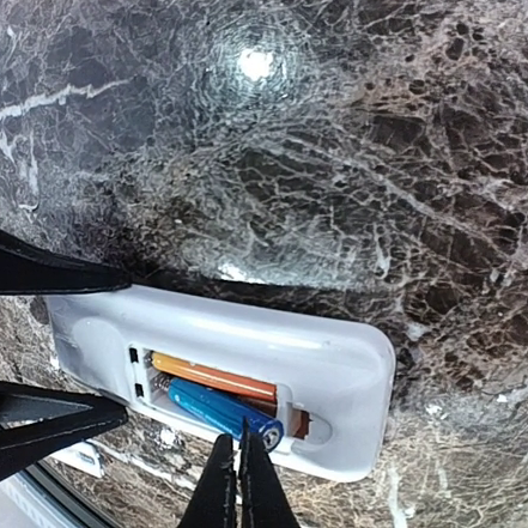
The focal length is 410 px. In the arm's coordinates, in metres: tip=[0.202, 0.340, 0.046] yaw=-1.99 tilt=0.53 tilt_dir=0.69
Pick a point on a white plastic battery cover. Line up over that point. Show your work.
White plastic battery cover: at (328, 366)
Where the gripper would land: (261, 421)
Error right in the picture ≈ 0.016 m
Error up in the picture ≈ 0.020 m
Picture right, in the arm's axes = (cos(yaw), sin(yaw)) = (cos(-1.99), sin(-1.99)) = (-0.407, -0.913)
Picture up, in the arm's axes = (-sin(yaw), cos(yaw)) = (0.913, -0.407)
Move = error right * picture right + error up * picture up = 0.016 * (-0.407, -0.913) + 0.020 * (0.913, -0.407) = (0.012, -0.023) m
New position = tip + move = (0.202, 0.340) + (0.012, -0.023) = (0.214, 0.317) m
Length of the move = sqrt(0.012^2 + (-0.023)^2) = 0.026 m
Lined up before moving (within 0.02 m)? 0.026 >= 0.02, so no
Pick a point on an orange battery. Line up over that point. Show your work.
Orange battery: at (208, 377)
Where the gripper would land: (261, 421)
Error right in the picture ≈ -0.018 m
Error up in the picture ≈ 0.008 m
Picture right, in the arm's axes = (cos(yaw), sin(yaw)) = (cos(-1.99), sin(-1.99)) = (-0.407, -0.913)
Picture up, in the arm's axes = (-sin(yaw), cos(yaw)) = (0.913, -0.407)
Move = error right * picture right + error up * picture up = -0.018 * (-0.407, -0.913) + 0.008 * (0.913, -0.407) = (0.015, 0.013) m
New position = tip + move = (0.202, 0.340) + (0.015, 0.013) = (0.217, 0.353) m
Length of the move = sqrt(0.015^2 + 0.013^2) = 0.01985 m
Lined up before moving (within 0.02 m)? 0.01985 < 0.02, so yes
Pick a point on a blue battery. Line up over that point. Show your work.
Blue battery: at (217, 408)
Where the gripper would land: (261, 421)
Error right in the picture ≈ -0.013 m
Error up in the picture ≈ 0.001 m
Picture right, in the arm's axes = (cos(yaw), sin(yaw)) = (cos(-1.99), sin(-1.99)) = (-0.407, -0.913)
Picture up, in the arm's axes = (-sin(yaw), cos(yaw)) = (0.913, -0.407)
Move = error right * picture right + error up * picture up = -0.013 * (-0.407, -0.913) + 0.001 * (0.913, -0.407) = (0.006, 0.011) m
New position = tip + move = (0.202, 0.340) + (0.006, 0.011) = (0.208, 0.351) m
Length of the move = sqrt(0.006^2 + 0.011^2) = 0.013 m
Lined up before moving (within 0.02 m)? 0.013 < 0.02, so yes
